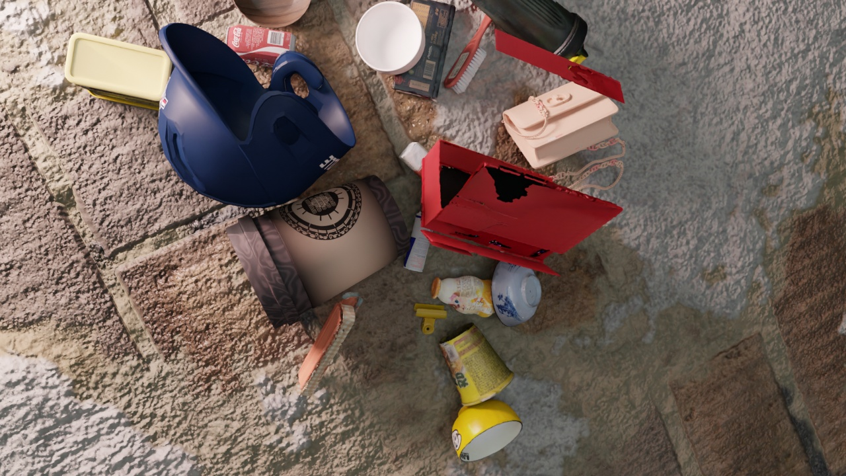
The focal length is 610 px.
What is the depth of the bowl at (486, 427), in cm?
99.8
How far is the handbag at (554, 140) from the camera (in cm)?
101.1
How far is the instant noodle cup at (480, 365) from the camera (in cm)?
98.6
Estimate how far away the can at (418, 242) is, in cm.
98.0
